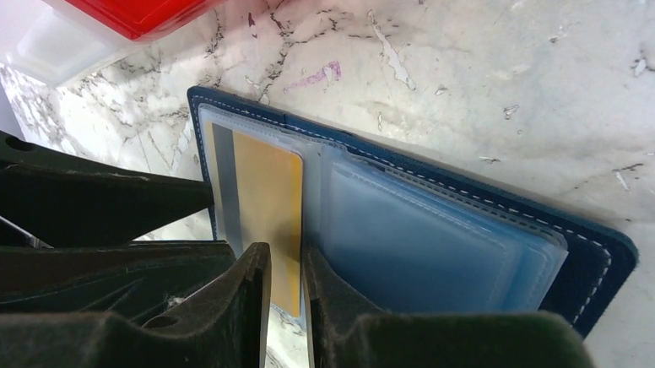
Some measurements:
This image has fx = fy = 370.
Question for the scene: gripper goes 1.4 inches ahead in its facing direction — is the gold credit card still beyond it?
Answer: No.
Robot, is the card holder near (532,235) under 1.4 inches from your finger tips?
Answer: No.
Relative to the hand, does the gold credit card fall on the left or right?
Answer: Left.
